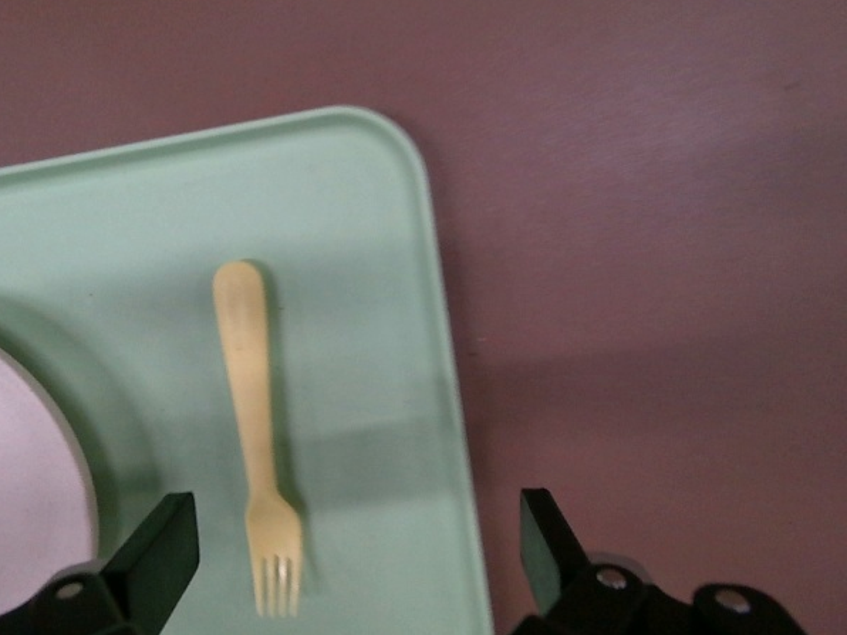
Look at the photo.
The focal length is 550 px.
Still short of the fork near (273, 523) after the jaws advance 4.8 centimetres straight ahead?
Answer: Yes.
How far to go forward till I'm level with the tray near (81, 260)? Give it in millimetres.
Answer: 89 millimetres.
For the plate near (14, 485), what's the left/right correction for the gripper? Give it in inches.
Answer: Left by 6.6 inches.
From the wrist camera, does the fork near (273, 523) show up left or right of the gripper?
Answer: Left.
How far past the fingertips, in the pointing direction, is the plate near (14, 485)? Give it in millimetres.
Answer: 91 millimetres.
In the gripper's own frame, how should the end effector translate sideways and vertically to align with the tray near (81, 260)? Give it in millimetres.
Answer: Left by 128 millimetres, up by 67 millimetres.
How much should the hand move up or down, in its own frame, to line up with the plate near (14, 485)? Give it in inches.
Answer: Down by 1.5 inches.
